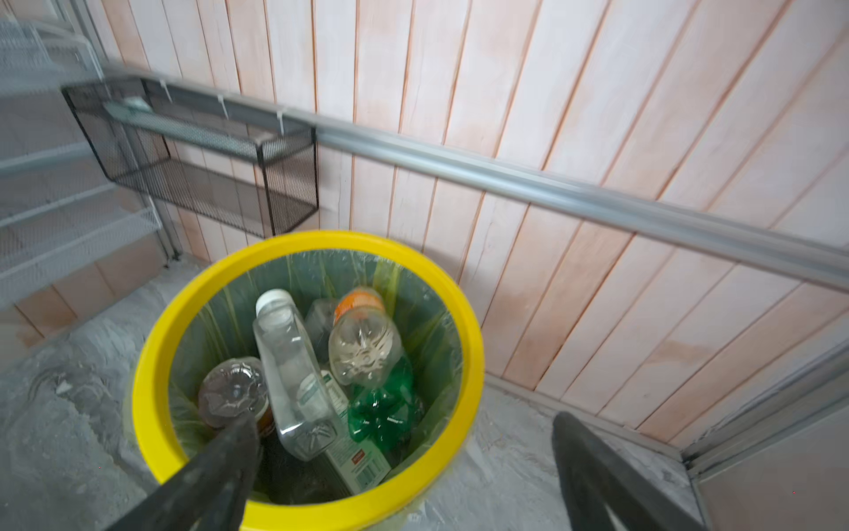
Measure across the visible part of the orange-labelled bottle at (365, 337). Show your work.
Real size ≈ 6.8 cm
Opposite edges: (329, 339), (400, 337)
Size in pixels = √((400 − 329)² + (339 − 337)²) = 71 px
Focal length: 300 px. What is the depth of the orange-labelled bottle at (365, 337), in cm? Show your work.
Distance from the camera = focal length × real size ÷ size in pixels = 300 × 6.8 ÷ 71 = 28.7 cm
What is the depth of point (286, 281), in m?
0.352
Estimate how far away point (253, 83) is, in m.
0.475
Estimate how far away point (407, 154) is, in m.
0.413
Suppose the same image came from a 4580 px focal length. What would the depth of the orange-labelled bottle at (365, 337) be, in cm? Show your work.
Distance from the camera = focal length × real size ÷ size in pixels = 4580 × 6.8 ÷ 71 = 438.6 cm
